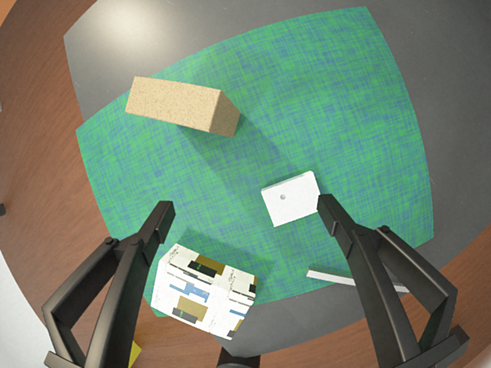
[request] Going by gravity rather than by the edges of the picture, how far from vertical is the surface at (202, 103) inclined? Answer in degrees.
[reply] about 90°
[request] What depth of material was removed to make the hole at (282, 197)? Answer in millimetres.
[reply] about 5 millimetres
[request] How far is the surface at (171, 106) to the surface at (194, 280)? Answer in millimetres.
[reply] about 196 millimetres
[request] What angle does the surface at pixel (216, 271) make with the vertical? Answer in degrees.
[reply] about 0°
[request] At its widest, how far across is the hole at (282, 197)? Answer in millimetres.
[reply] about 7 millimetres
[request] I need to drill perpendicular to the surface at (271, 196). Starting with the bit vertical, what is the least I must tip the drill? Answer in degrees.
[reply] about 0°
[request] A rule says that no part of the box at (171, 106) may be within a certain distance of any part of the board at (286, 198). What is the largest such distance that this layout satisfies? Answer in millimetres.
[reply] about 72 millimetres
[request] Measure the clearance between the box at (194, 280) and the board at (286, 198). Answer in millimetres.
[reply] about 86 millimetres
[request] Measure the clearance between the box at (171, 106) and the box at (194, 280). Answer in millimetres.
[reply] about 164 millimetres
